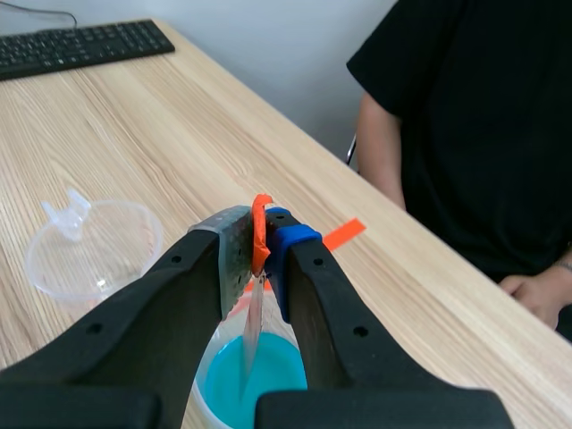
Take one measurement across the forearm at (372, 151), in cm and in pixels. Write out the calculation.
True span: about 8.1 cm
Endpoints: (356, 152), (400, 150)
Span in the image = sqrt((400 - 356)^2 + (152 - 150)^2) = 44 px
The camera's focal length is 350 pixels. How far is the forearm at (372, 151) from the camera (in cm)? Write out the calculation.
Depth = focal length * true span / span in the image = 350 * 8.1 / 44 = 64.4 cm
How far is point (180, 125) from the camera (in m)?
0.52
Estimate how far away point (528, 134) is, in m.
0.50
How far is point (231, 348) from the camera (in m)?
0.28
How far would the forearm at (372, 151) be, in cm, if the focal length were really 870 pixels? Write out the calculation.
Depth = focal length * true span / span in the image = 870 * 8.1 / 44 = 160.2 cm
